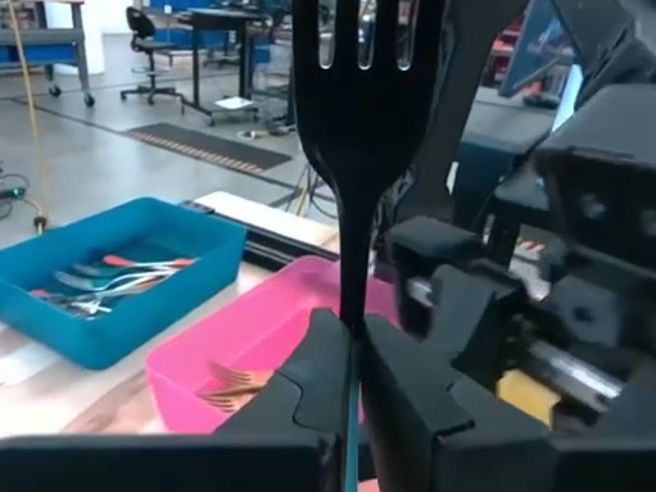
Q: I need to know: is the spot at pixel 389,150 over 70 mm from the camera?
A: Yes
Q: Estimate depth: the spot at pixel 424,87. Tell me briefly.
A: The distance from the camera to the spot at pixel 424,87 is 92 mm.
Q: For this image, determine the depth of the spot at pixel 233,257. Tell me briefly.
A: In this image, the depth of the spot at pixel 233,257 is roughly 619 mm.
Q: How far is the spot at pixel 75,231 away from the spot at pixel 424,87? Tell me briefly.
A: Straight-line distance, the spot at pixel 75,231 to the spot at pixel 424,87: 614 mm.
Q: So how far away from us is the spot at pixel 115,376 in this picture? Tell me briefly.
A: The distance between the lens and the spot at pixel 115,376 is 467 mm.
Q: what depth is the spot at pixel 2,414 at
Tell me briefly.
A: The camera sees the spot at pixel 2,414 at a depth of 412 mm.
